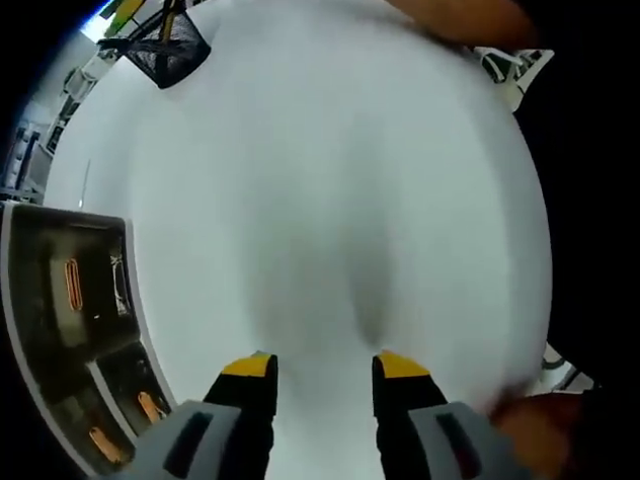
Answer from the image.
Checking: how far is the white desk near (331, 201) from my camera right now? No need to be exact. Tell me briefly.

Roughly 13 centimetres.

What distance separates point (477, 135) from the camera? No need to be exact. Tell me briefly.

Close to 13 centimetres.

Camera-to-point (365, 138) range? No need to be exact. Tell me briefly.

Roughly 13 centimetres from the viewpoint.

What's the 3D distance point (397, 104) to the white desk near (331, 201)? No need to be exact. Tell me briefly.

It's about 10 centimetres.

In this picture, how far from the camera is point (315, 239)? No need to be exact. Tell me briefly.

Around 13 centimetres.

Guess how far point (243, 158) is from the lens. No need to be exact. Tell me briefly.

The depth is 14 centimetres.

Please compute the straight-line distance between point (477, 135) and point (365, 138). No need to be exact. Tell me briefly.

That's roughly 10 centimetres.

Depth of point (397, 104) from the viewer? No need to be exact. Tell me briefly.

About 13 centimetres from the camera.

